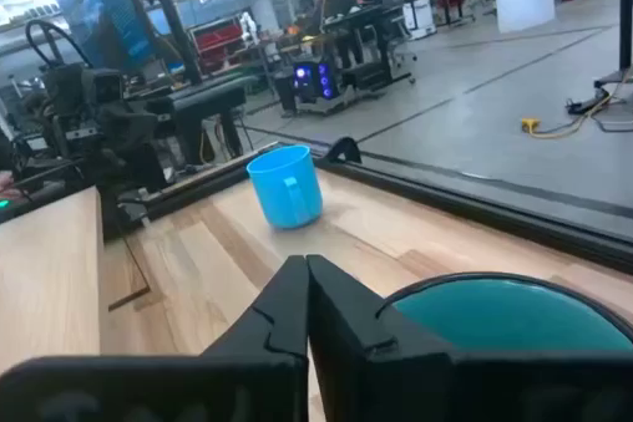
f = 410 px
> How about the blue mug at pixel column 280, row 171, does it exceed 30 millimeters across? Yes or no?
Yes.
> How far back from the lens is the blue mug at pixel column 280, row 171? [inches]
About 19.2 inches from the camera.
